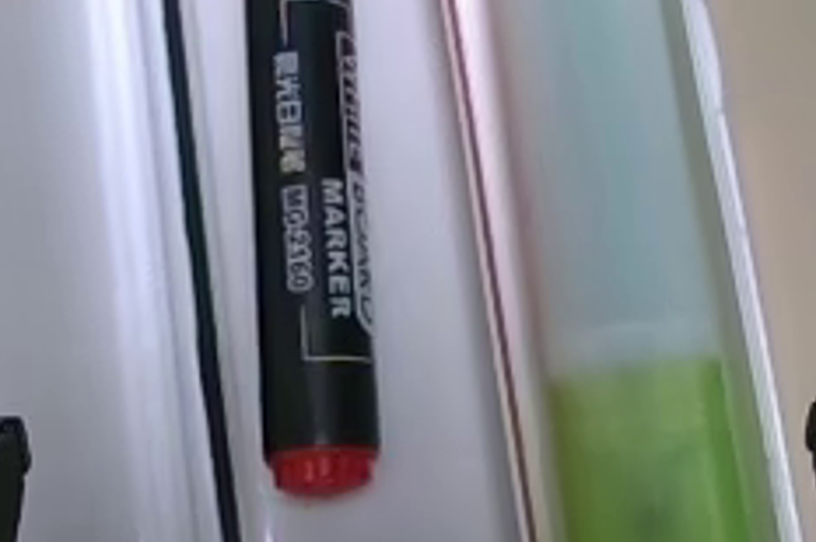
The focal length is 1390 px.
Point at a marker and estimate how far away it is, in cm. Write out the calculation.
Location: (306, 159)
Opposite edges: (254, 132), (359, 128)
Apparent size = √((359 − 254)² + (132 − 128)²) = 105 px
Real size ≈ 1.7 cm
Distance = focal length × real size / apparent size = 1390 × 1.7 / 105 = 22.5 cm
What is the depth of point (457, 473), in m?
0.215
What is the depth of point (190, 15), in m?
0.240
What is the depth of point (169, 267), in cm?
22.4
